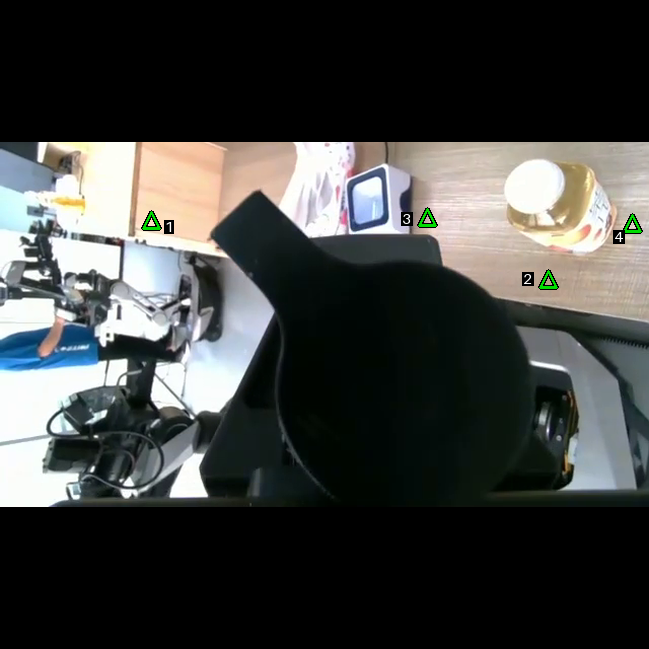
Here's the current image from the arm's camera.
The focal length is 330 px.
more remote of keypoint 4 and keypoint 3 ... Keypoint 3.
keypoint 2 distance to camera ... 41 cm.
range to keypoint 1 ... 93 cm.
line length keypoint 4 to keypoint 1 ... 101 cm.
